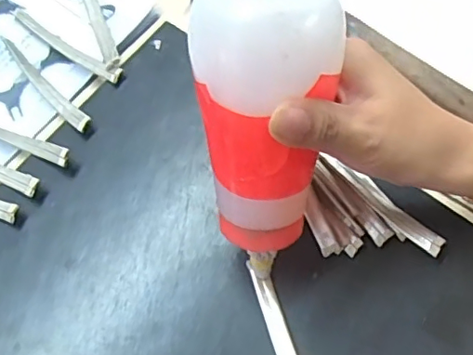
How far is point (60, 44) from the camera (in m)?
0.406
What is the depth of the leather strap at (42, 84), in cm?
39.6
